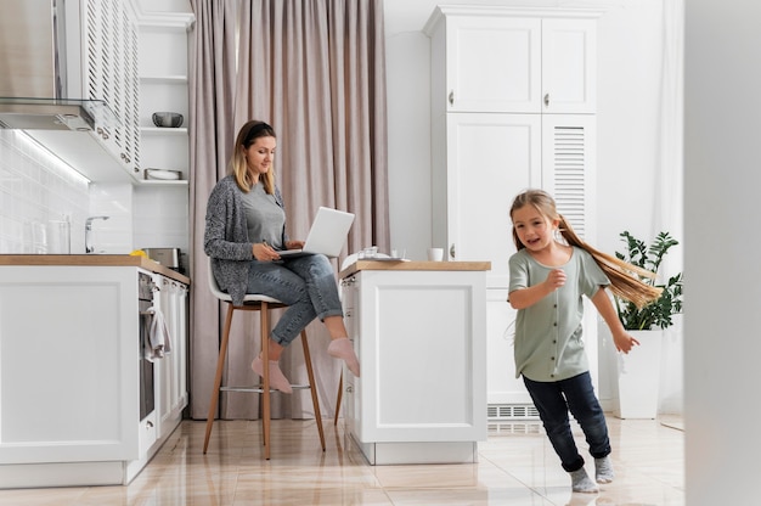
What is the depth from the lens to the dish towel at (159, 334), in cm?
332.2
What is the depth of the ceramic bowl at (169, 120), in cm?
519.5
